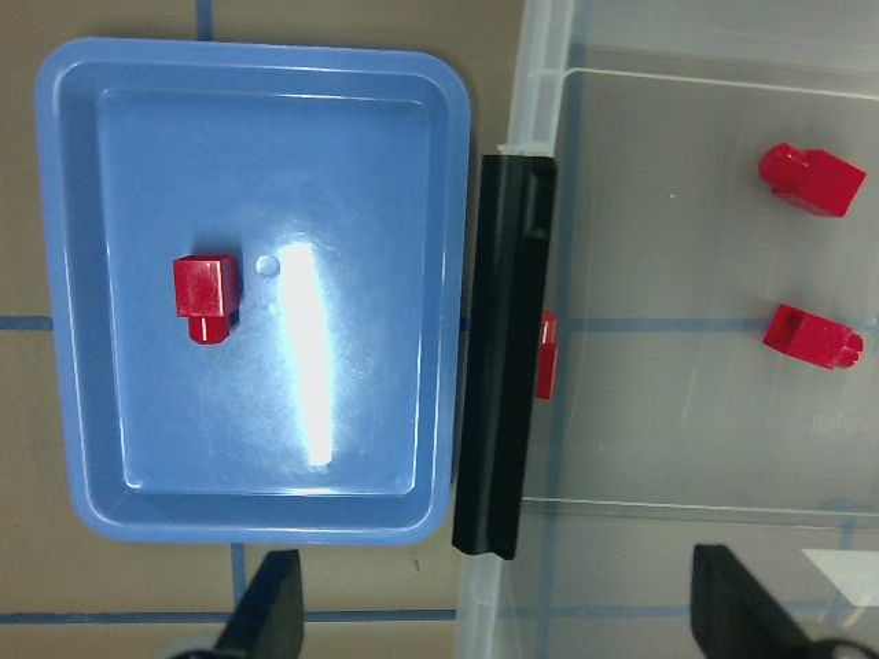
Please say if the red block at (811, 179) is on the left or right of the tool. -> right
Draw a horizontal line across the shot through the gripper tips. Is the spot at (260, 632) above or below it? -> below
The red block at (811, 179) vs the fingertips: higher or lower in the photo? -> higher
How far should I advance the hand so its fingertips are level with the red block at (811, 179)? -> 10.1 inches
